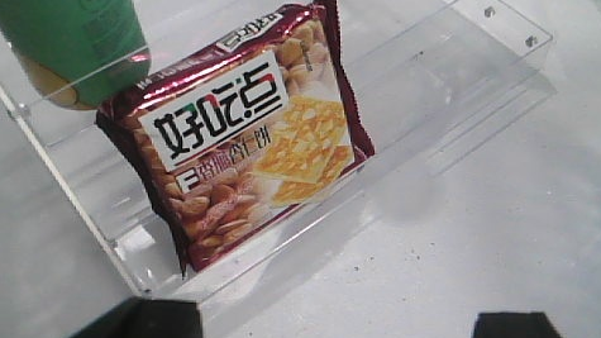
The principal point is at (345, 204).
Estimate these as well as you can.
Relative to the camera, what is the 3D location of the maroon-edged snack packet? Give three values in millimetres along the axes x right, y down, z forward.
(-59, -39, 342)
